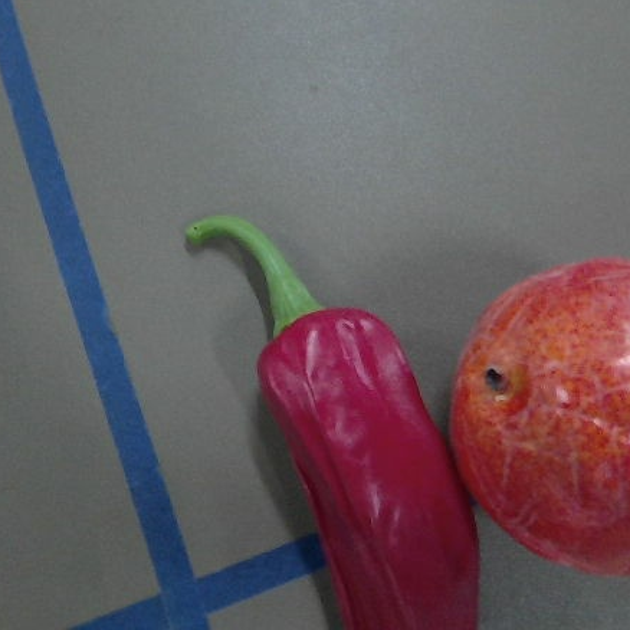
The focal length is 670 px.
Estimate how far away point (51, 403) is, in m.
0.197
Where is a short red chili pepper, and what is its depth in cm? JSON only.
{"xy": [386, 494], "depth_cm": 16.1}
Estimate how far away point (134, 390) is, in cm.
20.0
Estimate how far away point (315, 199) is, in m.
0.217
